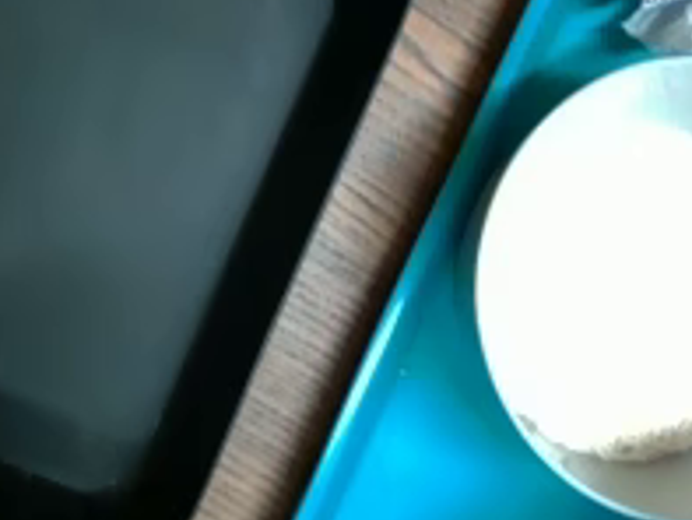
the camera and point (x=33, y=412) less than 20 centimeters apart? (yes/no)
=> no
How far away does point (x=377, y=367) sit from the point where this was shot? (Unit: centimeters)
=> Estimated at 32.6 centimeters.
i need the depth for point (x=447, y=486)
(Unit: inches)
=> Roughly 13.5 inches from the viewpoint.
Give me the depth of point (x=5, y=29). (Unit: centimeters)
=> 30.3 centimeters from the camera.
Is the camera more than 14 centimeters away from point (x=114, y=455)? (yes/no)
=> yes
